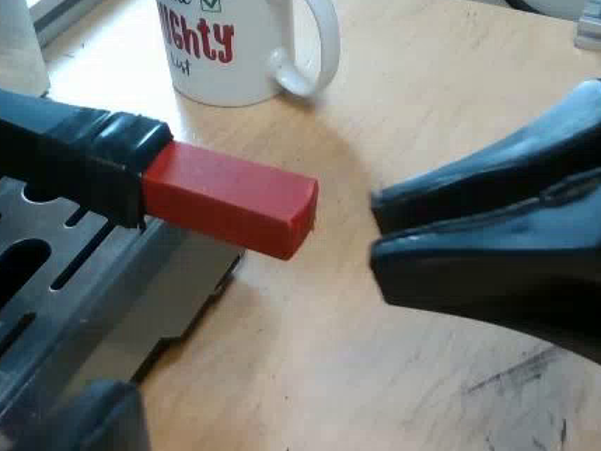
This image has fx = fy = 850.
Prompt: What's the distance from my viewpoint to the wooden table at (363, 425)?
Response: The camera is 356 millimeters from the wooden table at (363, 425).

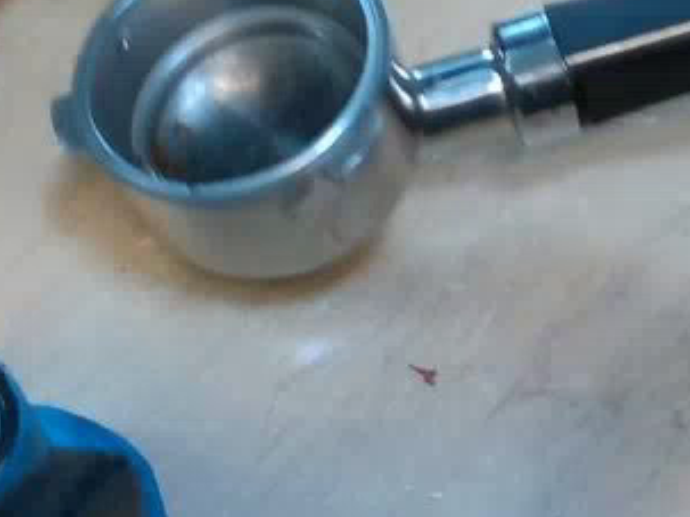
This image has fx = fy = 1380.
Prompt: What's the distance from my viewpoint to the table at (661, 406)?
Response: The camera is 269 millimeters from the table at (661, 406).

